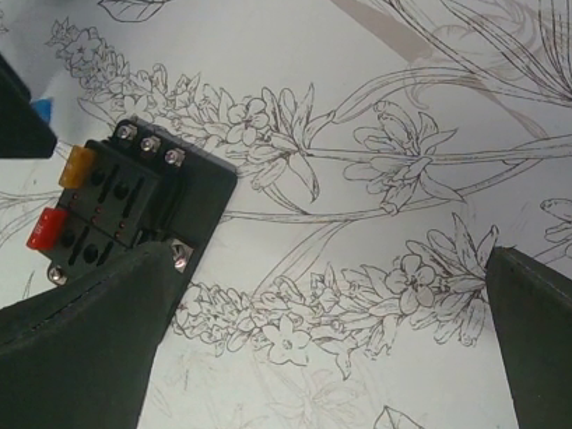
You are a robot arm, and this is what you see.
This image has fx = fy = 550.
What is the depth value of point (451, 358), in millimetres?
200
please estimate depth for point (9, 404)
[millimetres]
77
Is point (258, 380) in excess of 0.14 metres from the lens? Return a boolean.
true
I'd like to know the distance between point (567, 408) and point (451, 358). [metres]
0.103
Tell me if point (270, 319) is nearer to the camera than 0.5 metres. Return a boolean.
true
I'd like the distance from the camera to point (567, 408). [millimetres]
99
